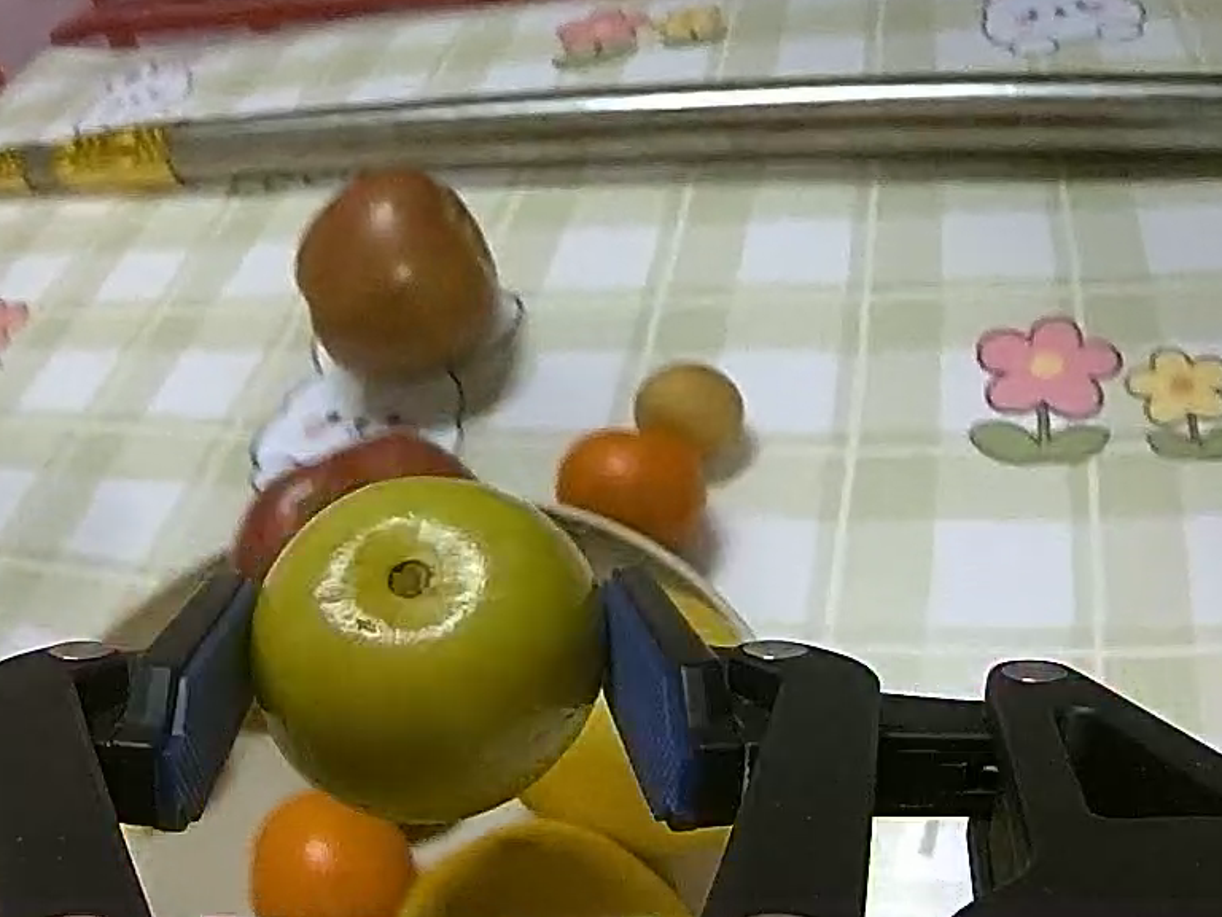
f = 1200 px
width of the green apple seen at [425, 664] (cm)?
4 centimeters.
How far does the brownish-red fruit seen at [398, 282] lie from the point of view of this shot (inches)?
14 inches.
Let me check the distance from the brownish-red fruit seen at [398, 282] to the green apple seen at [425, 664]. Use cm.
23 centimeters.
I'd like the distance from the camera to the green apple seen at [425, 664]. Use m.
0.12 meters.
